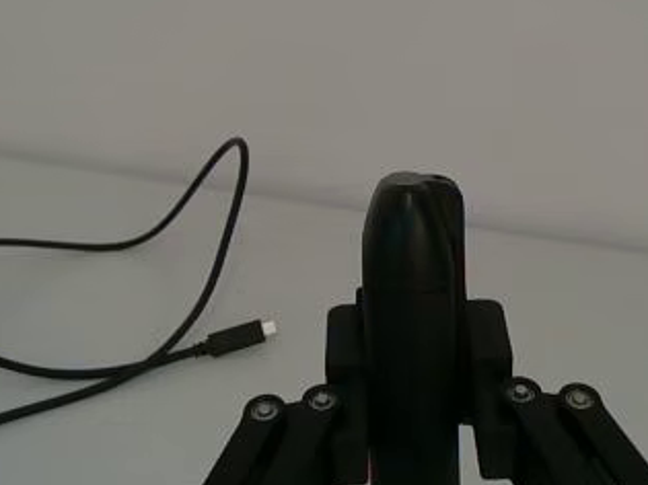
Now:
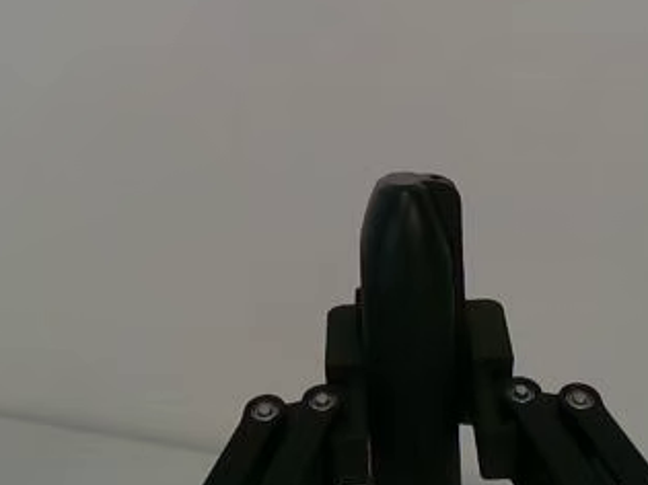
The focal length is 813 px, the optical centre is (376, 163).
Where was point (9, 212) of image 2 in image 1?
out of view
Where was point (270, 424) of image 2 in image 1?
on the gripper
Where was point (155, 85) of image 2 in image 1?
out of view
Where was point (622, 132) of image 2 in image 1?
out of view
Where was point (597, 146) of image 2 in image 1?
out of view
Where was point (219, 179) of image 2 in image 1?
out of view
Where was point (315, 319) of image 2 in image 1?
[207, 17]
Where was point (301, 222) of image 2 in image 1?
out of view
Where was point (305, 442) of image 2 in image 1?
on the gripper
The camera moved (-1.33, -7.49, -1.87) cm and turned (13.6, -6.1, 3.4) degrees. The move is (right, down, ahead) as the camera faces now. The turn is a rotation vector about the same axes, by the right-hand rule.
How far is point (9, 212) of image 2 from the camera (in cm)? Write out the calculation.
Same point in image 1: out of view, so can't triangulate
Depth by eye ≈ 67.9 cm
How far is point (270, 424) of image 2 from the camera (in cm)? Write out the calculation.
Same point in image 1: it moves with the camera, so can't triangulate
Depth by eye ≈ 14.4 cm
